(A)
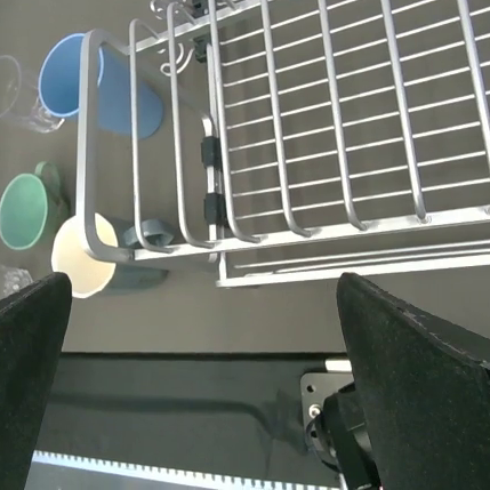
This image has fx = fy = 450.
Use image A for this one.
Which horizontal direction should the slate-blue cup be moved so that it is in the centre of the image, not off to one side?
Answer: right
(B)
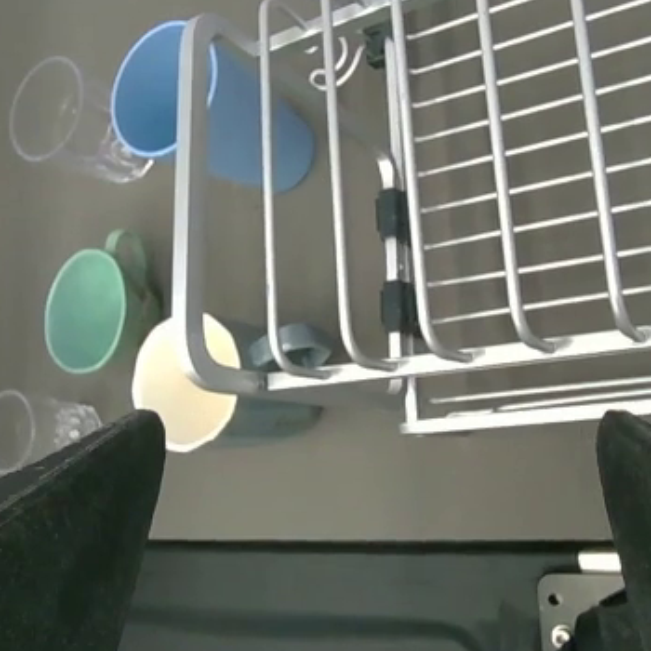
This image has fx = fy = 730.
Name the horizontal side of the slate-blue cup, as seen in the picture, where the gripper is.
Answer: right
